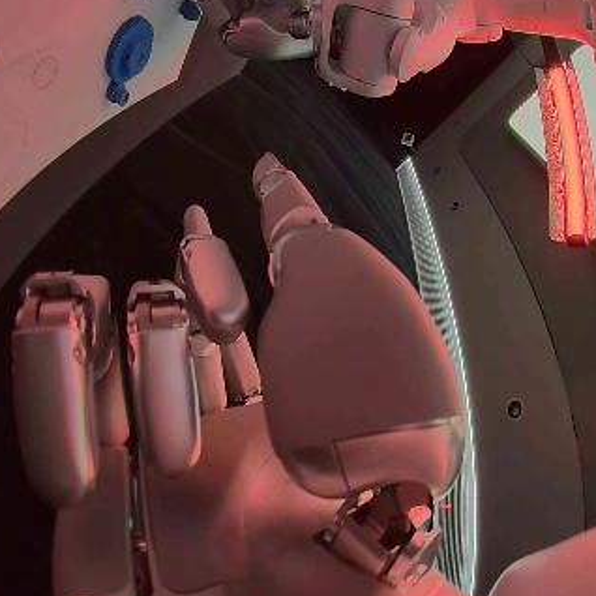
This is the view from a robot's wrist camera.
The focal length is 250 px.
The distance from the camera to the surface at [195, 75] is 0.400 m.
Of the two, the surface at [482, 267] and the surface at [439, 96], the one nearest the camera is the surface at [482, 267].
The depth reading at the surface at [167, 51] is 0.245 m.
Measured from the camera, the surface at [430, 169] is 2.179 m away.
